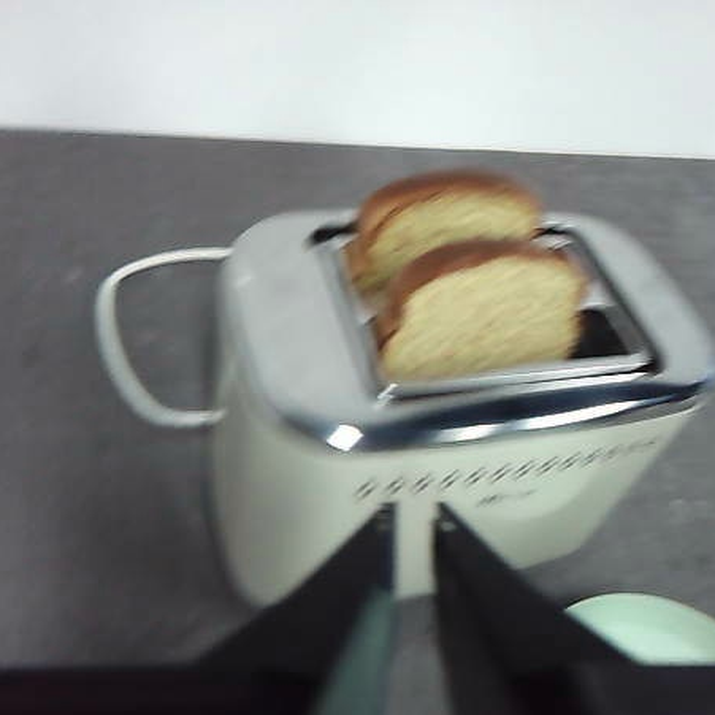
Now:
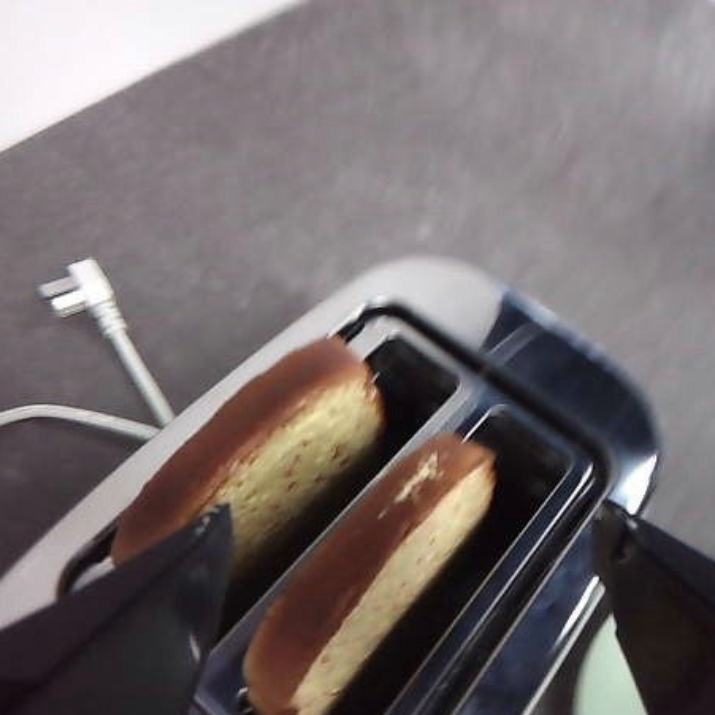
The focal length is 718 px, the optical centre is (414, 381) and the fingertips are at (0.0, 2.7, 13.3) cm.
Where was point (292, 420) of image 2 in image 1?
[462, 198]
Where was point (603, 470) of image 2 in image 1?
[655, 365]
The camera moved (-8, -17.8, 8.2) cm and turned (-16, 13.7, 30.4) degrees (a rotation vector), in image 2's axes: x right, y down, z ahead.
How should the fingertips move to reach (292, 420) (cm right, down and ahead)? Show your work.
Match in image 1: (462, 198)
Lens distortion: small
Without the rotation = (462, 198) rotated by (16, -13.7, -30.4) degrees = (118, 11)
Parallax in y = 11 − 420 = -409 px
Pixels from centre = 11 − 381 = -370 px
Depth = (focal length × move down − pixels from centre × move ahead) / parallax = (718 × (-17.8) − (-370) × 8.2) / (-409) = (-12780.4 − (-3034)) / (-409) = -9746.4 / (-409) = 23.8 cm
Right of the camera = (x − centre x) × depth / focal length = (292 − 414) × 23.8 / 718 = -4.0 cm
Down from the camera = (y − centre y) × depth / focal length = (420 − 381) × 23.8 / 718 = 1.3 cm
Offset = (right, down, depth) − fingertips = (-4.0, 1.3, 23.8) − (0.0, 2.7, 13.3) = (-4.0, -1.4, 10.5) cm
Between the fingers? no
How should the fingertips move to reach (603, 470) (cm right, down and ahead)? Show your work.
Match in image 1: (655, 365)
Lens distortion: small
Without the rotation = (655, 365) rotated by (16, -13.7, -30.4) degrees = (396, 92)
Parallax in y = 92 − 470 = -378 px
Pixels from centre = 92 − 381 = -289 px
Depth = (focal length × move down − pixels from centre × move ahead) / parallax = (718 × (-17.8) − (-289) × 8.2) / (-378) = (-12780.4 − (-2369.8)) / (-378) = -10410.6 / (-378) = 27.5 cm
Right of the camera = (x − centre x) × depth / focal length = (603 − 414) × 27.5 / 718 = 7.2 cm
Down from the camera = (y − centre y) × depth / focal length = (470 − 381) × 27.5 / 718 = 3.4 cm
Offset = (right, down, depth) − fingertips = (7.2, 3.4, 27.5) − (0.0, 2.7, 13.3) = (7.2, 0.7, 14.2) cm
Between the fingers? no
